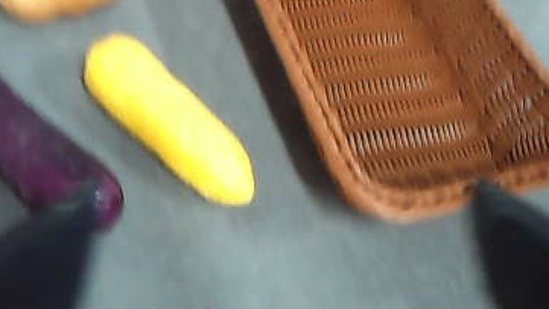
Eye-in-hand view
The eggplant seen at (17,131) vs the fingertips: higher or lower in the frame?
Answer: higher
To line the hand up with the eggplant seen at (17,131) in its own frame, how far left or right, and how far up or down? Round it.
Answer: 14 cm to the left, 9 cm down
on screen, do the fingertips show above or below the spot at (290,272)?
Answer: above
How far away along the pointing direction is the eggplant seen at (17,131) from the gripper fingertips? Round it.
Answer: about 22 cm
